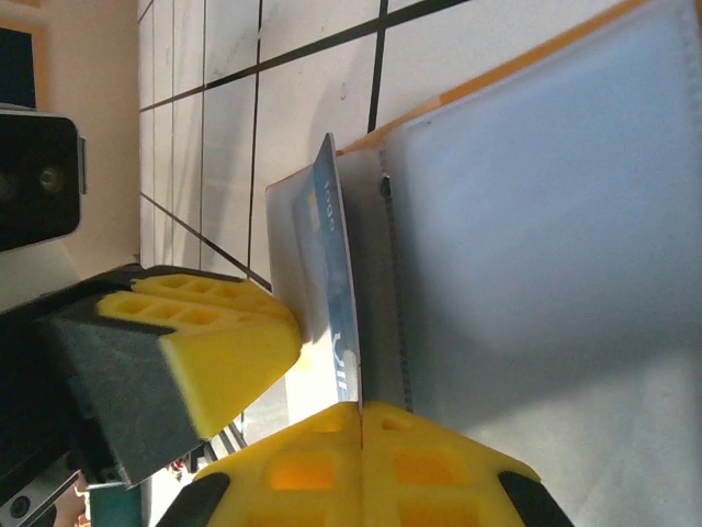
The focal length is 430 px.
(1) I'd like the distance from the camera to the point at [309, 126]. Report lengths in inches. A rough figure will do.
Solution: About 6 inches from the camera.
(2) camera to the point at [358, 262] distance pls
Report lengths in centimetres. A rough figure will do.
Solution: That's 12 centimetres.
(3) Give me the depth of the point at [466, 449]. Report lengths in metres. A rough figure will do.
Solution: About 0.07 metres from the camera.
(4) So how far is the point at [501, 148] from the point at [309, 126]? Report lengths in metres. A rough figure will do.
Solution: 0.09 metres
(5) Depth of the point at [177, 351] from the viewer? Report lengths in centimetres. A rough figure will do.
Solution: It's 12 centimetres away.
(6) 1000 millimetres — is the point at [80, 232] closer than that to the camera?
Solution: yes
